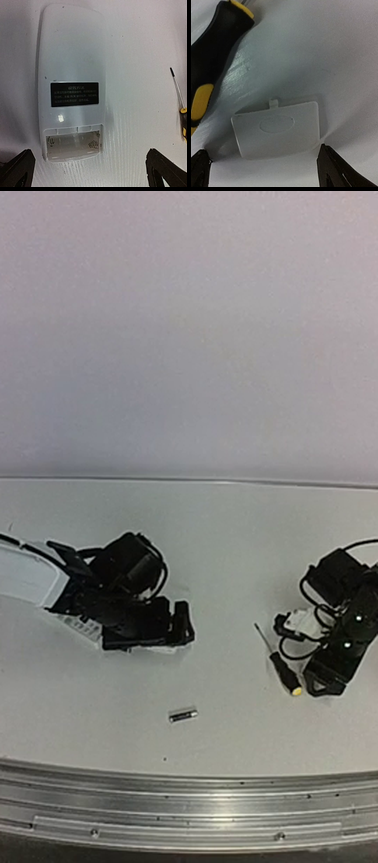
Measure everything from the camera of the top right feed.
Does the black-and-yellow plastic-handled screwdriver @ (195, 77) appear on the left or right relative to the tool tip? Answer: left
